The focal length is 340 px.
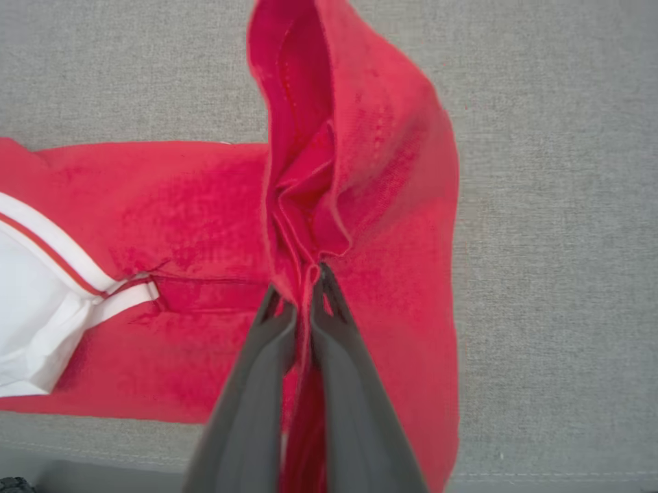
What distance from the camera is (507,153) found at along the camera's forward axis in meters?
0.195

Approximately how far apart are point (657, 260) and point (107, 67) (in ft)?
1.099

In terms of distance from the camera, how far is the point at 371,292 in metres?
0.168

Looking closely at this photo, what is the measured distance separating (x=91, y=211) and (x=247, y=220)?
0.083m

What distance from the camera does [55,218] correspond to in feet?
0.524

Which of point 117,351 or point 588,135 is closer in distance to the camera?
point 117,351

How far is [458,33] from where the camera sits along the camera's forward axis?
0.207m

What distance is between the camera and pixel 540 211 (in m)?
0.192

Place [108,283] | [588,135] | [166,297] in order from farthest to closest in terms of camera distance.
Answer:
[588,135] → [166,297] → [108,283]

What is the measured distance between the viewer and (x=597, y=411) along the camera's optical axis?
0.611 ft

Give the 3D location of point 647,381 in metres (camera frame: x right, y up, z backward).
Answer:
(0.165, -0.070, -0.187)

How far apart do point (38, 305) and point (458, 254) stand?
224 mm

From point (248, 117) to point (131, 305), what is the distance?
0.407 feet

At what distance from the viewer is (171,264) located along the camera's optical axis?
0.542ft

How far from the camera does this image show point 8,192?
6.32 inches

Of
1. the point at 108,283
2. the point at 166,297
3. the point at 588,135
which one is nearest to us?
the point at 108,283

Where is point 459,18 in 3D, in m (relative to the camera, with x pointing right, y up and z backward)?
(0.078, 0.137, -0.209)

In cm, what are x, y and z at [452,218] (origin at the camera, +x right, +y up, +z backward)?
(6.4, 1.4, -18.5)

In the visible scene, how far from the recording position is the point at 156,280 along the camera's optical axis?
17.6 centimetres

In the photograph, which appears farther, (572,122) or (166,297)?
(572,122)

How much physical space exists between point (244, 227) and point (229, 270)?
2.3 centimetres

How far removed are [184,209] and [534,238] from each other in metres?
0.182

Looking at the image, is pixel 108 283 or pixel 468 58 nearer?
pixel 108 283
